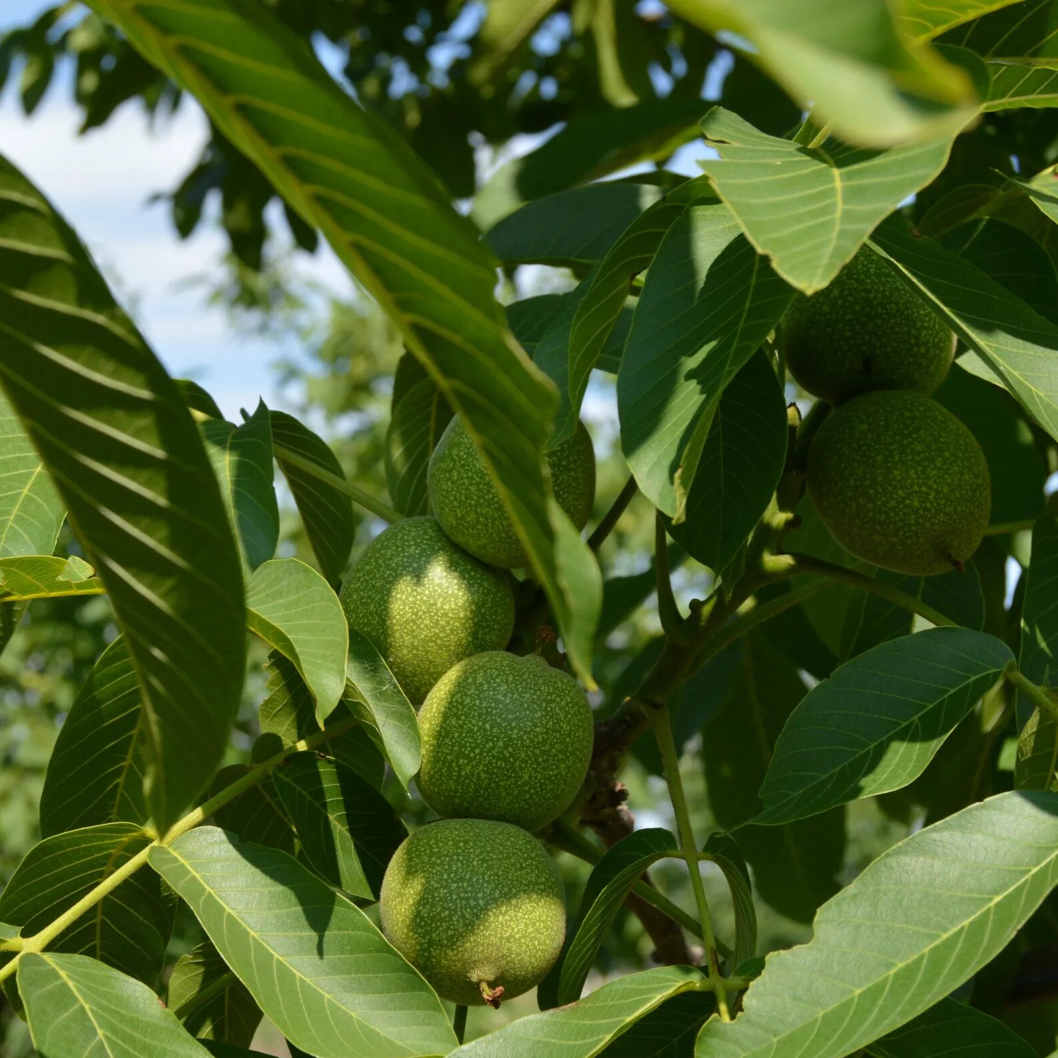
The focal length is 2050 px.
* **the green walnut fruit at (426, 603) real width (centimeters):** 4.8
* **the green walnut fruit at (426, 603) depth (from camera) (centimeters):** 59.3
